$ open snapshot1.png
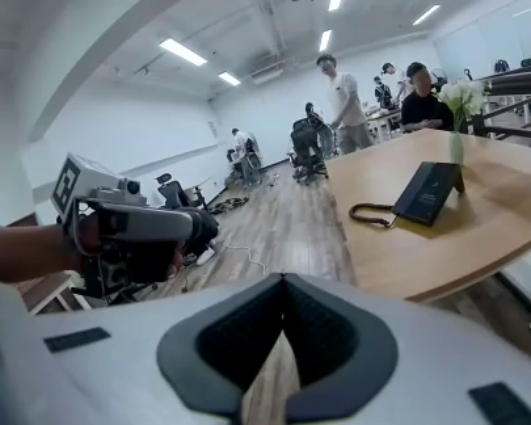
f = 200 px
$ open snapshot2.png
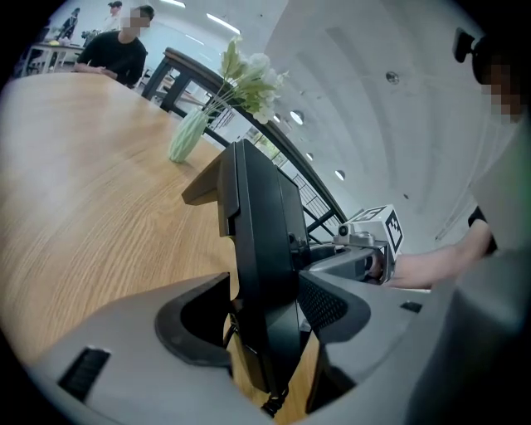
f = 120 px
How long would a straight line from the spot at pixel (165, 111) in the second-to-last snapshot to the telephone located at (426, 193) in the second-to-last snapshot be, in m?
4.58m
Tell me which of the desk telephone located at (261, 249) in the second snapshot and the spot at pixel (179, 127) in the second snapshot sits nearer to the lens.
Looks like the desk telephone located at (261, 249) in the second snapshot.
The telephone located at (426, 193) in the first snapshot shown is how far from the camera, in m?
Estimated at 0.41m.
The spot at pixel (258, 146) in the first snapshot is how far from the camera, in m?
Around 5.38m.
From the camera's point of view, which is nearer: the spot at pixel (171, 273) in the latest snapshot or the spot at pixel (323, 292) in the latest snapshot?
I'd say the spot at pixel (323, 292) in the latest snapshot.
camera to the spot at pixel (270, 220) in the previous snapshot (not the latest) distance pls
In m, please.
Around 2.76m.
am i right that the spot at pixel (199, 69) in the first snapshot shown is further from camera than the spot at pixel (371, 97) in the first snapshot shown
no
